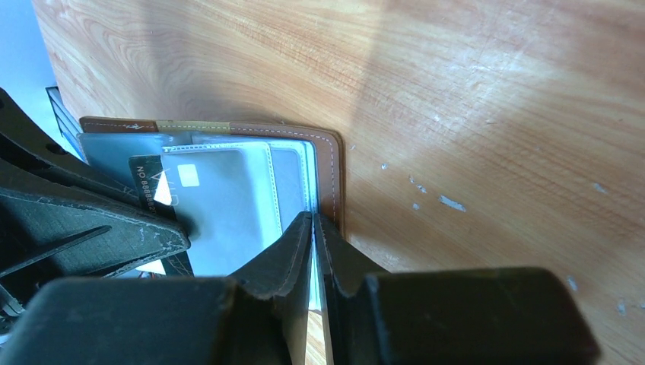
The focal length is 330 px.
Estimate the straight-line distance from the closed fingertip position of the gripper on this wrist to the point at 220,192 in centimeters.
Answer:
4.2

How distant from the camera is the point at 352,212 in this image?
139 millimetres

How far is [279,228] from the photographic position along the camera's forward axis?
0.16m

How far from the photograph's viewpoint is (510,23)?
78 millimetres

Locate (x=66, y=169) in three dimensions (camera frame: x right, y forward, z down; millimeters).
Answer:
(-120, 153, -5)

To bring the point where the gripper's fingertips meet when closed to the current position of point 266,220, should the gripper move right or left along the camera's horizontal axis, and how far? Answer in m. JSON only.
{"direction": "left", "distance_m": 0.019}

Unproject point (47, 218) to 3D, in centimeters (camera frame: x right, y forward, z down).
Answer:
(-12.3, 14.6, 1.7)

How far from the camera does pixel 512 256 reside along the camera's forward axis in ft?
0.32

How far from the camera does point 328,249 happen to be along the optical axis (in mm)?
98

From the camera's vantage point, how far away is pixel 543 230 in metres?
0.09

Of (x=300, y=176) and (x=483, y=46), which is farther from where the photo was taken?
(x=300, y=176)

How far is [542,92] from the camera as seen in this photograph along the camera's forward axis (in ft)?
0.26

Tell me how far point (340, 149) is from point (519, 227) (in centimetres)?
6.7

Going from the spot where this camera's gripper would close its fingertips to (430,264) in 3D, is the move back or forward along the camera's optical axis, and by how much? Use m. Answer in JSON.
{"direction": "back", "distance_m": 0.029}

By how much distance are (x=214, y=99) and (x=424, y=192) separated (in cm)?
12.8

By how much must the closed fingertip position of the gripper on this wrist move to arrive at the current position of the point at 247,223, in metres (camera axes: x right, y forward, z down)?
(-0.029, 0.010, 0.003)

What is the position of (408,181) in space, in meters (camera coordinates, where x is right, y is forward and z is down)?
(0.031, 0.114, 0.000)

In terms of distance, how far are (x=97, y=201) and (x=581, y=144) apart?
0.18 m

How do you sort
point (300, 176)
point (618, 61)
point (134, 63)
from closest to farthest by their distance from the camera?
point (618, 61) < point (300, 176) < point (134, 63)

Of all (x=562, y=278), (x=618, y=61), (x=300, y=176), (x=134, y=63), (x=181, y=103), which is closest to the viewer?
(x=618, y=61)

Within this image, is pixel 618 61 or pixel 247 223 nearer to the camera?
pixel 618 61

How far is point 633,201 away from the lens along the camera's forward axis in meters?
0.07

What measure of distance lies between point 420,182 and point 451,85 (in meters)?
0.03

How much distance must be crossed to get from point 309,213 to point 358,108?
0.165 feet

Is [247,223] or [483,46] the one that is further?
[247,223]

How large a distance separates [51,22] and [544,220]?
482 millimetres

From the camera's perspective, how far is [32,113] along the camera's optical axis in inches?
19.58
